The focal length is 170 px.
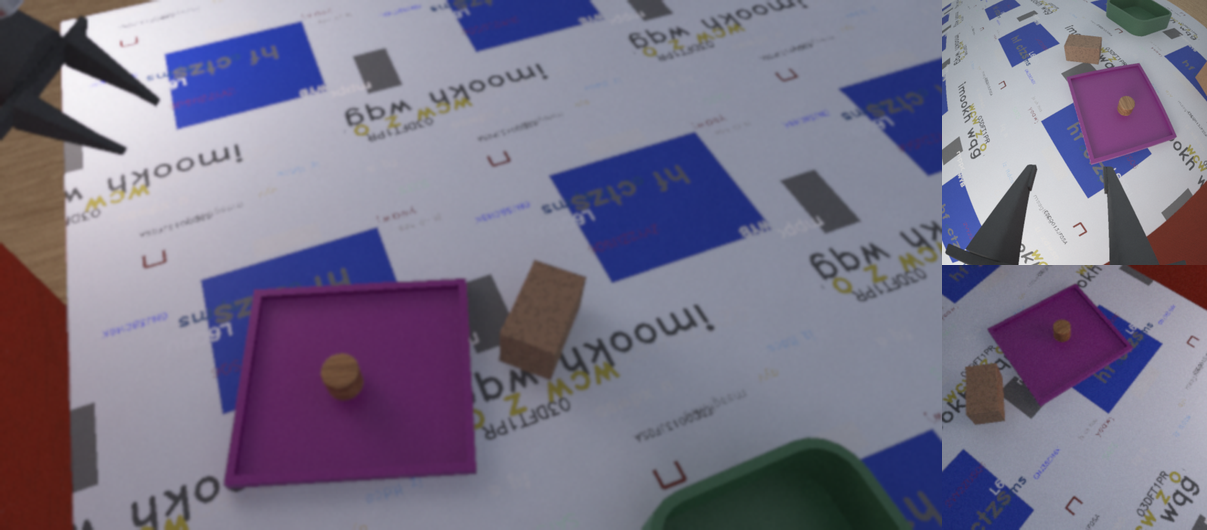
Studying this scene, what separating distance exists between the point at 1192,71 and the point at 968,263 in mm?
521

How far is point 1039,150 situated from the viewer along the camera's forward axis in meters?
0.31

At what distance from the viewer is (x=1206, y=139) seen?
0.29 meters

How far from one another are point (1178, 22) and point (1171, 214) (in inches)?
24.14

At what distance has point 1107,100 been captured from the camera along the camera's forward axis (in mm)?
334

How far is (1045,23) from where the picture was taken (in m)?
0.46

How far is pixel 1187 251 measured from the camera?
0.40 m

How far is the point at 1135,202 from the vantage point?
26.3 cm

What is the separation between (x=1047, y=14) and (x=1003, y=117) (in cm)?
40.3

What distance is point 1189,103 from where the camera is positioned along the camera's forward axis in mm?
321

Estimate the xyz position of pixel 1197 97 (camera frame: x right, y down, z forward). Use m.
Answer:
(0.294, -0.084, 0.325)

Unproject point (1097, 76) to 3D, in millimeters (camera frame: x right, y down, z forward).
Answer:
(51, -124, 358)

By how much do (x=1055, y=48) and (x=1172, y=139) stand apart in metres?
0.36

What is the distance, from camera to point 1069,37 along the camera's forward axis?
13.75 inches

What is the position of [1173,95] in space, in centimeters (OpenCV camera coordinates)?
(22.3, -8.5, 33.1)

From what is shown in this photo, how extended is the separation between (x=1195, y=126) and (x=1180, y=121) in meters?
0.04

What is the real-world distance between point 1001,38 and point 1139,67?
42.7 centimetres

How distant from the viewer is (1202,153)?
27.9cm
